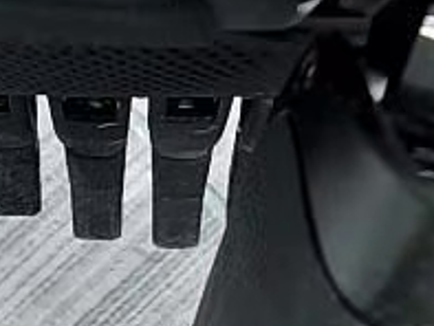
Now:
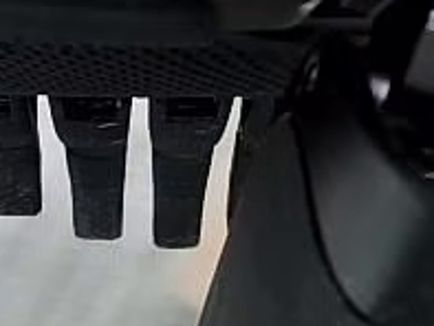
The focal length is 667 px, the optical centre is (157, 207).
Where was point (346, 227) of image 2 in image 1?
on the gripper
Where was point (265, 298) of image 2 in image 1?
on the gripper
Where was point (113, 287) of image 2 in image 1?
out of view
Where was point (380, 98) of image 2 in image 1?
on the gripper
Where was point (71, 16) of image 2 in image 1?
on the gripper
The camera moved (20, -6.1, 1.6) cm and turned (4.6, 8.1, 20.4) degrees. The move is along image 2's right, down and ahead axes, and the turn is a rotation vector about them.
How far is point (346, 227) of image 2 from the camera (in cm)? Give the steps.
Match in image 1: it moves with the camera, so can't triangulate
Depth ≈ 6.0 cm
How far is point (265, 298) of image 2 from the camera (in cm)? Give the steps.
Match in image 1: it moves with the camera, so can't triangulate
Depth ≈ 6.9 cm
